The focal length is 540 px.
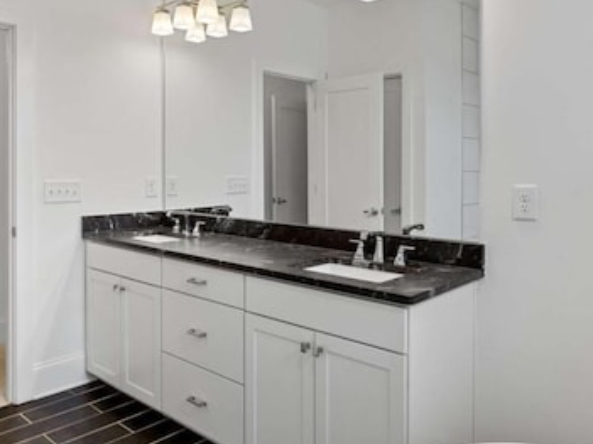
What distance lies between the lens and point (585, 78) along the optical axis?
180 centimetres

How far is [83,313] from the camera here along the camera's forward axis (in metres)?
3.17

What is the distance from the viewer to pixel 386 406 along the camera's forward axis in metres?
1.82

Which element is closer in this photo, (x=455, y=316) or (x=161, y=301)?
(x=455, y=316)

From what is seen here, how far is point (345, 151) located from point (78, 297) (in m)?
1.78

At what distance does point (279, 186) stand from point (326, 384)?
1.21 meters

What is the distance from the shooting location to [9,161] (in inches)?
112

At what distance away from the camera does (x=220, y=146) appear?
321cm

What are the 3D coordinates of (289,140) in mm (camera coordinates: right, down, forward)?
(-36, -440, 2850)

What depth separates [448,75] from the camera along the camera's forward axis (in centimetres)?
216

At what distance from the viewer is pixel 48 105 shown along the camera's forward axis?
113 inches

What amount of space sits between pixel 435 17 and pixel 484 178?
0.70 meters

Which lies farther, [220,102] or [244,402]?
[220,102]

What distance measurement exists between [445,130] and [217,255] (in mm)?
1121

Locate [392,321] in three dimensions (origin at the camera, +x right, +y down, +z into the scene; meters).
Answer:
(0.31, 0.31, 1.76)

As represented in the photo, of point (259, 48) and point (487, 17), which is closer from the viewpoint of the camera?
point (487, 17)

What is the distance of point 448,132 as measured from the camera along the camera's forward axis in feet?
7.11

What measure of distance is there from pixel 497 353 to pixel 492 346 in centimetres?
3

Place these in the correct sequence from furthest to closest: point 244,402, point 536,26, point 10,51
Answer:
point 10,51, point 244,402, point 536,26

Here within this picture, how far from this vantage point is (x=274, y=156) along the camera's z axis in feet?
9.56

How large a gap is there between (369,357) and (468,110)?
39.9 inches

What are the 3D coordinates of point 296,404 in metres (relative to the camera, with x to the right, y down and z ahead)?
(0.00, 0.66, 2.07)

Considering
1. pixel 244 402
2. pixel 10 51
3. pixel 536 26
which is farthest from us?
pixel 10 51
